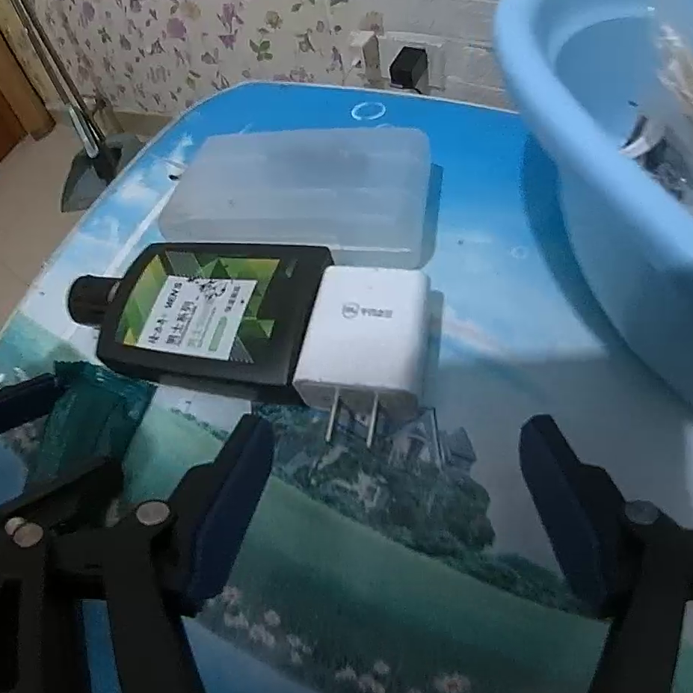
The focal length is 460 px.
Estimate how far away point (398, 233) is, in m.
0.166
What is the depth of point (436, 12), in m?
0.599
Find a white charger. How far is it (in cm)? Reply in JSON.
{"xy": [362, 357], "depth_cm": 13.7}
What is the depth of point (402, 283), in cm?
15.1
